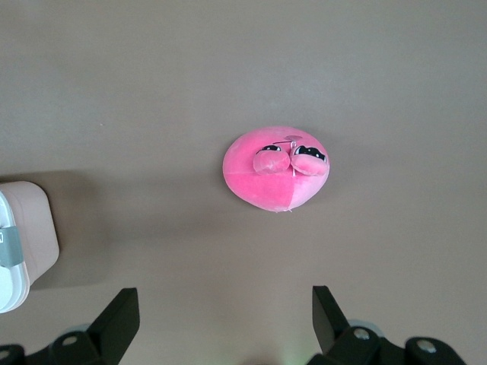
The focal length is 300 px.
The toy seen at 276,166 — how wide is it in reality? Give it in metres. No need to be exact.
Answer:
Around 0.16 metres
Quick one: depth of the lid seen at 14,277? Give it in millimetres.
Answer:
Around 495 millimetres
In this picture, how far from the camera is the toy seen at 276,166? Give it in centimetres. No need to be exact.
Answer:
Around 40 centimetres
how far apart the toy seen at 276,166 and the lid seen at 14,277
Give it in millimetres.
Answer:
Around 481 millimetres
